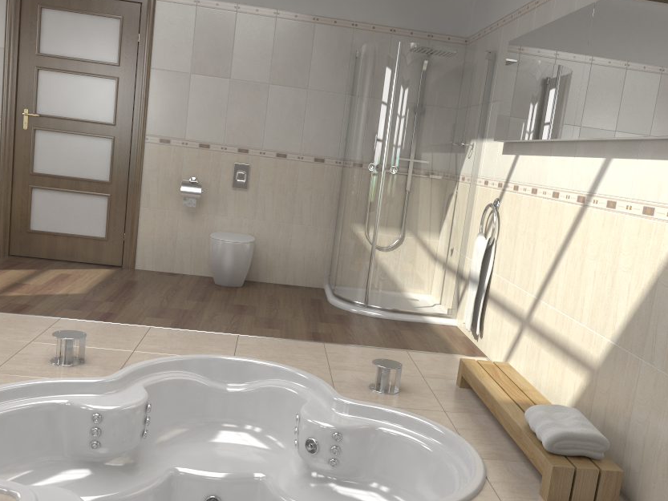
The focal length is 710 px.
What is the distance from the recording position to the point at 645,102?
2594 millimetres

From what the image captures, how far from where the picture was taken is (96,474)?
3.03 m

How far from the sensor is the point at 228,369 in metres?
3.62

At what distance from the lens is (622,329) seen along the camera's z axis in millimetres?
2728

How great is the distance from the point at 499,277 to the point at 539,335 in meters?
0.76

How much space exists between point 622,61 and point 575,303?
3.45 ft

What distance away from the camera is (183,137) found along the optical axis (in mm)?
5615

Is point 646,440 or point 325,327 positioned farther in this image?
point 325,327

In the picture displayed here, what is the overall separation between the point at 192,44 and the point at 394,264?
2321mm

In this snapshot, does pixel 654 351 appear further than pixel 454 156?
No

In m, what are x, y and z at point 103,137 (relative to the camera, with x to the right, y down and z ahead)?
(-1.79, -0.87, 5.58)

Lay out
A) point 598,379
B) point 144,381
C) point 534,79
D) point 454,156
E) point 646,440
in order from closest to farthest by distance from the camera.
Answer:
point 646,440 → point 598,379 → point 144,381 → point 534,79 → point 454,156

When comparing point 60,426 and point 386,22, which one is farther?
point 386,22

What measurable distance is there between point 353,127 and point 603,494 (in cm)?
342

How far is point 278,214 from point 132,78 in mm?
1520

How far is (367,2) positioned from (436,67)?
111 cm

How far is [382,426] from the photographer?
311 centimetres

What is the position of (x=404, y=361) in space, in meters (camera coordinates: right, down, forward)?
(0.40, 0.63, 3.99)

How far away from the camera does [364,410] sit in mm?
3161

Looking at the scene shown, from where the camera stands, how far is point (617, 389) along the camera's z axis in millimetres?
2711

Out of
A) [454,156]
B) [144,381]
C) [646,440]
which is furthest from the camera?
[454,156]

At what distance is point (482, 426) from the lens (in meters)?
3.11

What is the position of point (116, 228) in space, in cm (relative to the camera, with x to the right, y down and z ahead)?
(-172, -17, 569)
